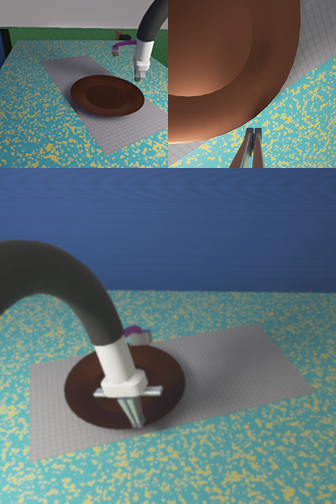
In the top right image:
Operator: How far away from the viewer does the spot at [299, 74] sit (centimetres)? Roughly is fine. Don't use digits.
Robot: sixteen centimetres
Operator: How far away from the viewer does the plate at [216, 64] sit (centimetres)? Roughly is fine. Don't use digits.
Robot: thirteen centimetres
Operator: How far away from the viewer does the spot at [292, 141] sit (centimetres)? Roughly is fine. Don't use digits.
Robot: twenty centimetres
Operator: How far away from the viewer does the spot at [329, 61] sit (centimetres)? Roughly is fine. Don't use digits.
Robot: sixteen centimetres
Operator: How far away from the viewer does the spot at [238, 22] sit (centimetres)? Roughly is fine. Don't use digits.
Robot: twelve centimetres
